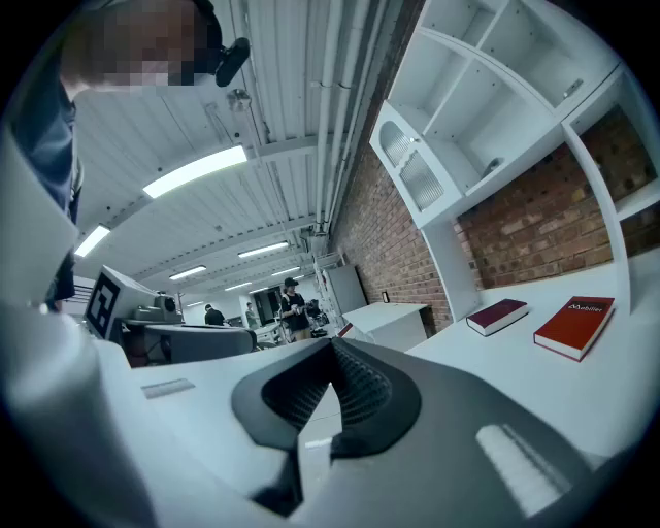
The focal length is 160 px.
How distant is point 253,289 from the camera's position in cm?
434.1

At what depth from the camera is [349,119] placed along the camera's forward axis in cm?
129.1

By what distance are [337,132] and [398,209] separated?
98.1cm

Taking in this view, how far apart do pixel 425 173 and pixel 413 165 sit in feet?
0.29

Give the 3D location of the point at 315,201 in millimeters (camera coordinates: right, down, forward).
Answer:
(-322, -1196, 3017)

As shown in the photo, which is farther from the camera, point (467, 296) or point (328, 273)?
point (328, 273)

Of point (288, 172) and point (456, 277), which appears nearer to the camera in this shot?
point (456, 277)

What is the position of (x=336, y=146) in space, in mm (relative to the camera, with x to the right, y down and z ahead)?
(63, -1232, 1459)

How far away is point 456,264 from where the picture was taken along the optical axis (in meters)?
0.69

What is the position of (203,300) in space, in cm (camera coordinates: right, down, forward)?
(-405.6, 128.4, 403.8)

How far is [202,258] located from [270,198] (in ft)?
8.04

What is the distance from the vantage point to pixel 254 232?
3.32 meters

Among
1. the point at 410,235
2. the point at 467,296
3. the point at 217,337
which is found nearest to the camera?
the point at 217,337

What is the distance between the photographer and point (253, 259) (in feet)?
13.76

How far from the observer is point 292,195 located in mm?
2628

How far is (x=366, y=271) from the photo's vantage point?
2478 millimetres

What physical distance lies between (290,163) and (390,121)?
1.73 meters

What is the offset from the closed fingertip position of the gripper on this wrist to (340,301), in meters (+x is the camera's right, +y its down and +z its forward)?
(0.180, 0.668, 2.537)

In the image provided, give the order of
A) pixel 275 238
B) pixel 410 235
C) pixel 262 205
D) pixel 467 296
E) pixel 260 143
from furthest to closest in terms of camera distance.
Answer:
pixel 275 238 > pixel 262 205 > pixel 260 143 > pixel 410 235 > pixel 467 296

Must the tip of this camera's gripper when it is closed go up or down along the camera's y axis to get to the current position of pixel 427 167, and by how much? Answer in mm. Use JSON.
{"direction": "up", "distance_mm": 455}

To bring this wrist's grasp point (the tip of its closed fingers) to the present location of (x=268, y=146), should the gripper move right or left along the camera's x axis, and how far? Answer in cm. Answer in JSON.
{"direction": "left", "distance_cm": 72.7}

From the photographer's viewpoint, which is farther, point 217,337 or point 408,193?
point 408,193

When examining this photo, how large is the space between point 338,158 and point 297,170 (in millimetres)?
700

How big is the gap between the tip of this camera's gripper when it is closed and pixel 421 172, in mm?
786

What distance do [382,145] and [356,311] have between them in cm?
200.2

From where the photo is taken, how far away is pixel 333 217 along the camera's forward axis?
338.0 centimetres

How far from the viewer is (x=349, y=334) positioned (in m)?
1.91
